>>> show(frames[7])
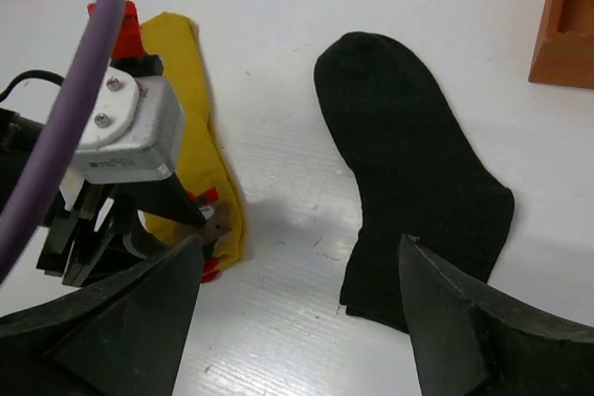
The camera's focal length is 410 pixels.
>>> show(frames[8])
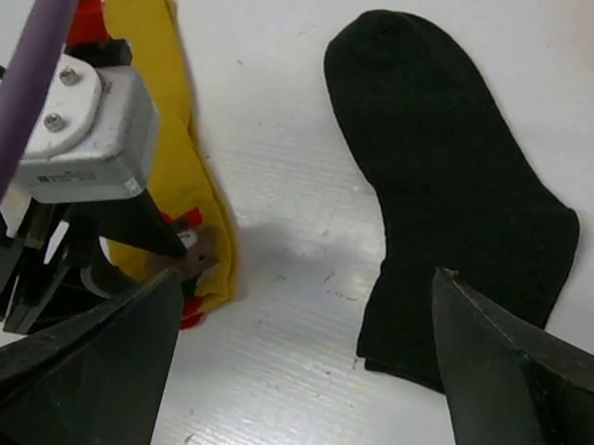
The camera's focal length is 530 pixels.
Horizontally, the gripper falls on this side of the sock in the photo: right
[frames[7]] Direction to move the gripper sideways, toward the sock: left.
